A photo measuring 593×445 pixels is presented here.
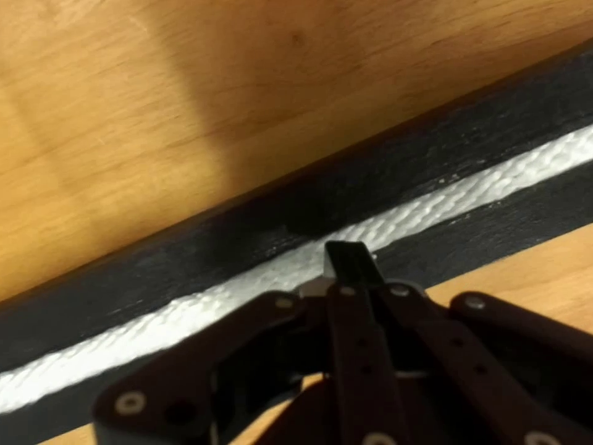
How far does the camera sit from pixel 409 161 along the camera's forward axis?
177 mm

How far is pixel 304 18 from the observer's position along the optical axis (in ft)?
0.669

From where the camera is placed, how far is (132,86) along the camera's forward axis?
20.7 cm

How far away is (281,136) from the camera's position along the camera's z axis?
22.2 centimetres

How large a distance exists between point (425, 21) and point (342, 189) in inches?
3.66

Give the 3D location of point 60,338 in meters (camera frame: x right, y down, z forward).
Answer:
(-0.101, 0.050, 0.188)

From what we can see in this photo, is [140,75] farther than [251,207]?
Yes

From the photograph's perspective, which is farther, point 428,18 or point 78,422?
point 428,18

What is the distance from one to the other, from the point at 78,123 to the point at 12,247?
78mm

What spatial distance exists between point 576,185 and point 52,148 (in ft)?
0.762

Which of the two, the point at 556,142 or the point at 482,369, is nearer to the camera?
the point at 482,369

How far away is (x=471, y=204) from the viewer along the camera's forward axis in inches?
7.36

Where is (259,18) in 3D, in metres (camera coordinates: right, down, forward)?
(-0.017, -0.091, 0.202)

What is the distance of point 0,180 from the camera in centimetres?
21.7

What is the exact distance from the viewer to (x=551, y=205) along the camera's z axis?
0.192m

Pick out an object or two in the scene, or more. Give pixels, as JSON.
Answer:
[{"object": "rope", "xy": [79, 363]}]

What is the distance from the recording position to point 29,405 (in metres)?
0.199

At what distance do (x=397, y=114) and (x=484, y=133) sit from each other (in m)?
0.054
